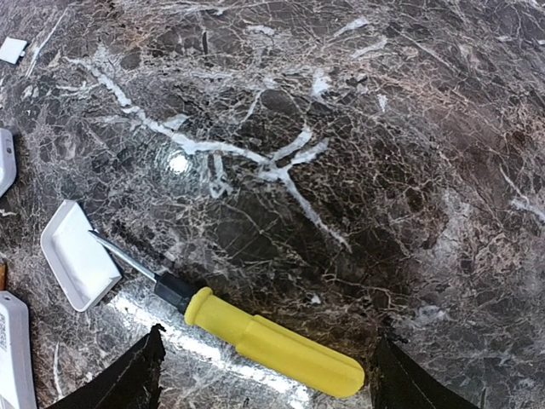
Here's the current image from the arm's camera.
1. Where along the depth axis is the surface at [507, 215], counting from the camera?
Approx. 10.9 cm
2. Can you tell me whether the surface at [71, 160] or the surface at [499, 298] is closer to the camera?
The surface at [499, 298]
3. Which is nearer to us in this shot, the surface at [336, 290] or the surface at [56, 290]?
The surface at [336, 290]
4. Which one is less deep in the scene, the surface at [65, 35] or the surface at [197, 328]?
The surface at [197, 328]
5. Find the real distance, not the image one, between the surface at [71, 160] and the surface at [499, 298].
Approx. 24.9 cm
